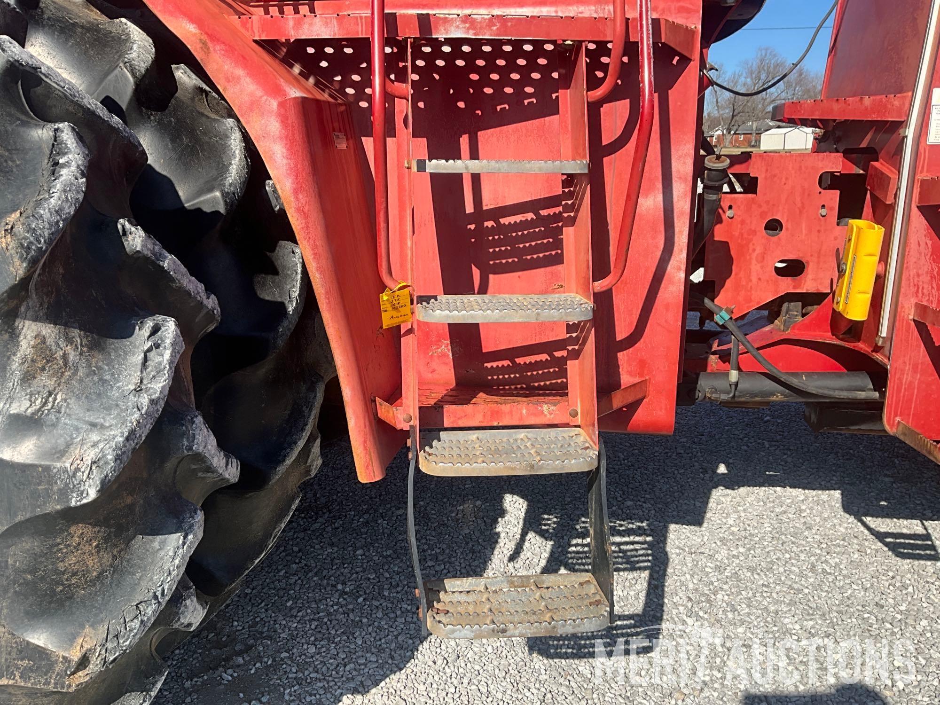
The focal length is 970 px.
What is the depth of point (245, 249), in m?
1.97
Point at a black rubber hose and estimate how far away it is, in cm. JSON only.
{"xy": [771, 367], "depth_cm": 243.8}
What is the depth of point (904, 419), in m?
2.33
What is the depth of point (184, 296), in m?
1.74
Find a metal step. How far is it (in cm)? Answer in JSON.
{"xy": [516, 606], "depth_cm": 199.0}
